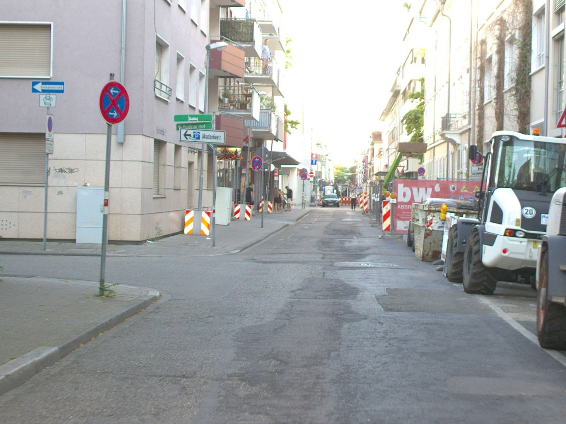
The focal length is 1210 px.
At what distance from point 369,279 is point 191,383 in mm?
10135

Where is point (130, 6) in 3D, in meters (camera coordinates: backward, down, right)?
(-30.59, -5.17, -3.86)

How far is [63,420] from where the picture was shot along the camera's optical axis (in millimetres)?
7743

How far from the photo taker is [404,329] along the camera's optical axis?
41.7 feet

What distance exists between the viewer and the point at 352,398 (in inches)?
333

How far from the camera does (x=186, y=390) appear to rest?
28.8ft

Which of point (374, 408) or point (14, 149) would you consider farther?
point (14, 149)

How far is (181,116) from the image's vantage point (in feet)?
117

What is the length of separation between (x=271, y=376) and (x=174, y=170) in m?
25.8

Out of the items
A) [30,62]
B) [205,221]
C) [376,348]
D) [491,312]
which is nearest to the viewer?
[376,348]

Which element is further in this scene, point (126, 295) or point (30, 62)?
point (30, 62)

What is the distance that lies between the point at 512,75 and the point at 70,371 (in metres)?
42.0

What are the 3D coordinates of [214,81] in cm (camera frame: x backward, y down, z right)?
(-4386, -468, -249)

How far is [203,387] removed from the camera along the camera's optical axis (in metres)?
9.06

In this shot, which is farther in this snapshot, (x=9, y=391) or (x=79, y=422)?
(x=9, y=391)

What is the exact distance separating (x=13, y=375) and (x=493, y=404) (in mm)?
3739

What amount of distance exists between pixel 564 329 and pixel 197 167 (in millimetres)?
27915

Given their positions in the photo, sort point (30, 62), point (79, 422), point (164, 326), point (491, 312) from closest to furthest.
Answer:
point (79, 422) → point (164, 326) → point (491, 312) → point (30, 62)

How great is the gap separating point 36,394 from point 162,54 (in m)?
23.8

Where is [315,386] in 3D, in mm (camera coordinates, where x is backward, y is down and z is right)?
(-9032, 1290, 239)

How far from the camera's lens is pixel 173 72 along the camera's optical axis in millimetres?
34905

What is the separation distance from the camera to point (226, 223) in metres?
38.5

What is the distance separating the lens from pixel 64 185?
30.8 metres
